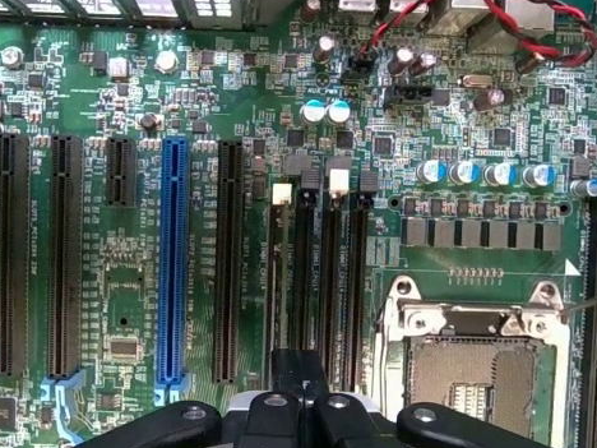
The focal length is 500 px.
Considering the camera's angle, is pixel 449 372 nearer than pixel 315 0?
No

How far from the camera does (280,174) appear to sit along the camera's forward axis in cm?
19.2

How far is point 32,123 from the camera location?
182 mm

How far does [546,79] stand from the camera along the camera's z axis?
201 millimetres

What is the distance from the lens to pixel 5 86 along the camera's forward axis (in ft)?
0.592

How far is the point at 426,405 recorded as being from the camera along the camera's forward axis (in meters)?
0.111

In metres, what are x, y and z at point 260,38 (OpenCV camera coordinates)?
(-0.014, -0.070, 0.190)

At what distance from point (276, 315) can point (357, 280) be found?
34 mm

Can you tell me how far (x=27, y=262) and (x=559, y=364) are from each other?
209 mm

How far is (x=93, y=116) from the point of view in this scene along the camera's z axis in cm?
18.4

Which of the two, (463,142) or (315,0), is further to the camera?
(463,142)

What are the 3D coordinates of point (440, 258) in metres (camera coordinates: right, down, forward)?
(0.054, 0.013, 0.199)

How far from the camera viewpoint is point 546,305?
0.203m

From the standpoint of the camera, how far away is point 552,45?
200 millimetres

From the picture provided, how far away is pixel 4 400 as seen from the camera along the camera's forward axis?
184 millimetres

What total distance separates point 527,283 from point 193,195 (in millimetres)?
134

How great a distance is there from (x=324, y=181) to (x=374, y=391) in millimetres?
83

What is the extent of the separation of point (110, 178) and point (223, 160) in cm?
4.2

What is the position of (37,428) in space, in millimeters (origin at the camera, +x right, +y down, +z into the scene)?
(-102, 80, 187)

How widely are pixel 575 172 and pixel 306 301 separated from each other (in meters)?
0.115
